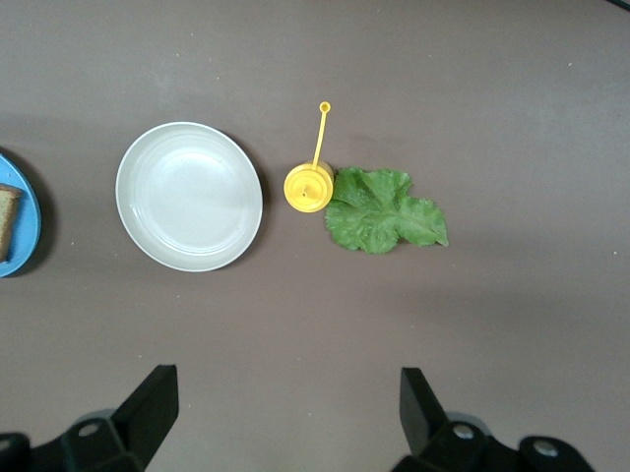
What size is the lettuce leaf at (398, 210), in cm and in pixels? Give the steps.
True span ≈ 14.9 cm
Edge pixels: (326, 210), (440, 210)
Span in pixels = 440 - 326 = 114 px
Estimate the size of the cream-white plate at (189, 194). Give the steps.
True span ≈ 19.7 cm
Edge pixels: (189, 123), (189, 270)
Span in pixels = 270 - 123 = 147 px
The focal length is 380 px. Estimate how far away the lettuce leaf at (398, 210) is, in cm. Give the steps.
Distance from the camera = focal length × true span / span in pixels = 380 × 14.9 / 114 = 49.7 cm
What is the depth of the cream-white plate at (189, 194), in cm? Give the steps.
Distance from the camera = focal length × true span / span in pixels = 380 × 19.7 / 147 = 50.9 cm
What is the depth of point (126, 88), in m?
0.497
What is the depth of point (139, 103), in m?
0.500
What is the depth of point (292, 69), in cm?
47.7
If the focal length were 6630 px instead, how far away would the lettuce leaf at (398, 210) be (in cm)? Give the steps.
Distance from the camera = focal length × true span / span in pixels = 6630 × 14.9 / 114 = 866.6 cm
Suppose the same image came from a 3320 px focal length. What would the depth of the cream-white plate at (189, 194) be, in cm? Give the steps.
Distance from the camera = focal length × true span / span in pixels = 3320 × 19.7 / 147 = 444.9 cm
